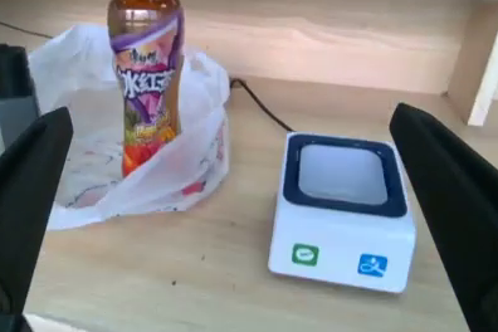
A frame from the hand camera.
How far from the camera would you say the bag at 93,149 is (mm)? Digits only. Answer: 473
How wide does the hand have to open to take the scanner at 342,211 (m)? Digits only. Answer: 0.093
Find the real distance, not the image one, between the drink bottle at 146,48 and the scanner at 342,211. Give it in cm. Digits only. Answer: 19.0
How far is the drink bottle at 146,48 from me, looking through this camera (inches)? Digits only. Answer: 12.7
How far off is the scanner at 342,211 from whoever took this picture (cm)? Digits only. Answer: 28.9
